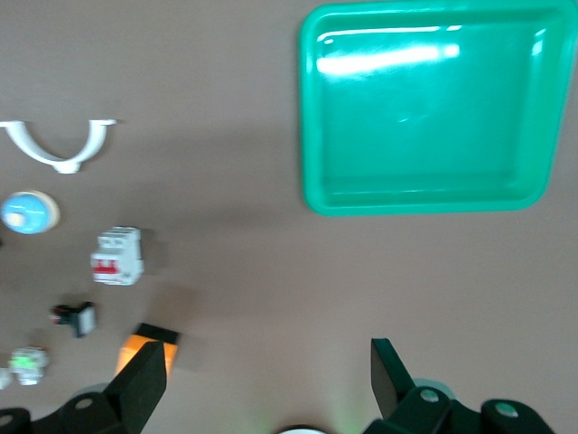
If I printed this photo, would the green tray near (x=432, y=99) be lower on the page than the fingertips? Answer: no
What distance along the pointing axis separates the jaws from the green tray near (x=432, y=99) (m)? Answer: 0.323 metres
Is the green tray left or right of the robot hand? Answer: right
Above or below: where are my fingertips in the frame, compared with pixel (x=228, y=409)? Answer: above
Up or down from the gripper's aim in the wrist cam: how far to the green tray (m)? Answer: 0.182 metres up
